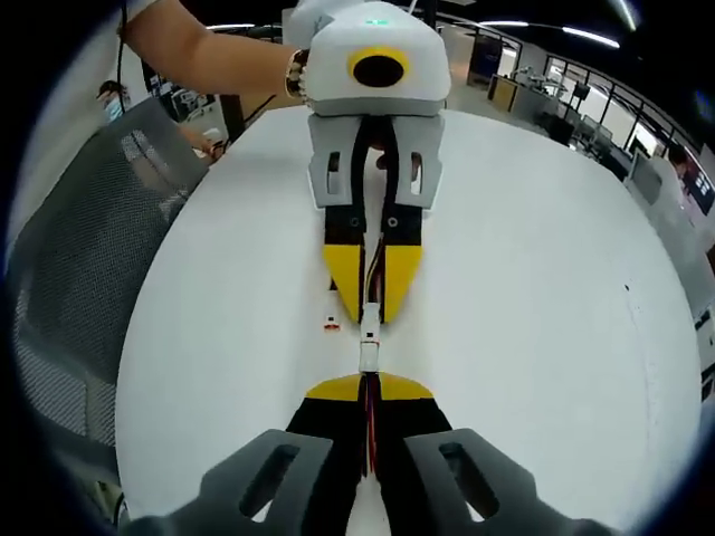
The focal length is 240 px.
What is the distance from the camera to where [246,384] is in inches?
4.86

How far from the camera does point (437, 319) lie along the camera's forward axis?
153mm

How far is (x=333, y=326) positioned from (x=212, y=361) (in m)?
0.091

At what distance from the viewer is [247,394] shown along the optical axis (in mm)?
120

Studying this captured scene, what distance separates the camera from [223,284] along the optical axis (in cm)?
16.5

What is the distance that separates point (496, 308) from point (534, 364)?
5.4 centimetres

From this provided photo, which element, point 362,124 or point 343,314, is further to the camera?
point 343,314

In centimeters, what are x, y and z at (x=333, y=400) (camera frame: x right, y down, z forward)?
(-1.3, 5.1, 8.3)

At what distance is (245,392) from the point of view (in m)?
0.120

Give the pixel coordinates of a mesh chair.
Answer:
(78,257)

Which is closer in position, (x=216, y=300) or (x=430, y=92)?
(x=430, y=92)

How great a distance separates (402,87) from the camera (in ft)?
0.296

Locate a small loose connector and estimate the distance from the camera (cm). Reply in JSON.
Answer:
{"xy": [332, 324], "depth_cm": 14.7}

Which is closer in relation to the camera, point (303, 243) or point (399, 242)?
point (399, 242)

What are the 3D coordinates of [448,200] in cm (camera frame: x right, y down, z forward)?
(8.5, -7.3, 22.6)

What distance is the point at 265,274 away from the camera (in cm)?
17.0

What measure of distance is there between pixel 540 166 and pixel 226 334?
1.661 ft

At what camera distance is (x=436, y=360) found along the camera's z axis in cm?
13.7
